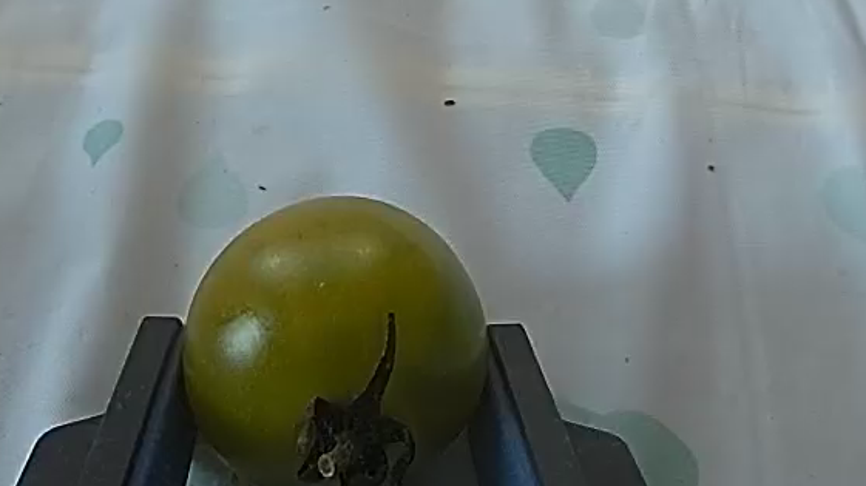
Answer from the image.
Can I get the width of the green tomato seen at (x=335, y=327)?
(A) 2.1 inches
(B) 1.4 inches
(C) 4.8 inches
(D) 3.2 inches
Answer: B
